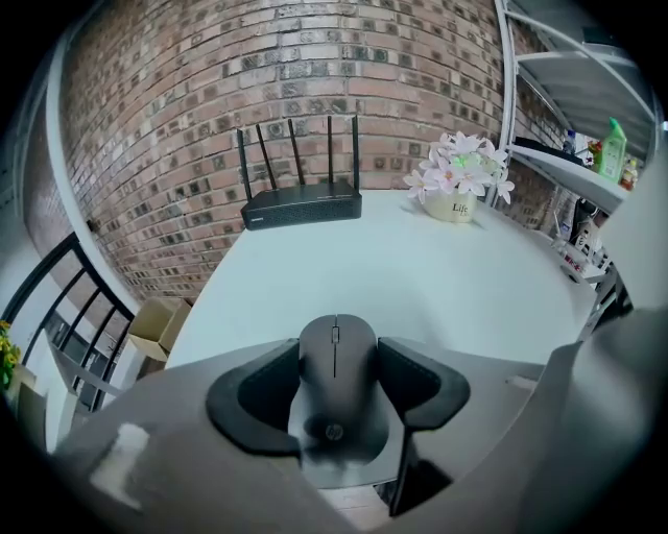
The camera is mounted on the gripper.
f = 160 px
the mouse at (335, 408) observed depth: 8 cm
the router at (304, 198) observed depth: 30 cm
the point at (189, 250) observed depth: 58 cm
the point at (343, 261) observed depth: 21 cm
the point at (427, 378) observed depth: 6 cm
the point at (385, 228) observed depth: 28 cm
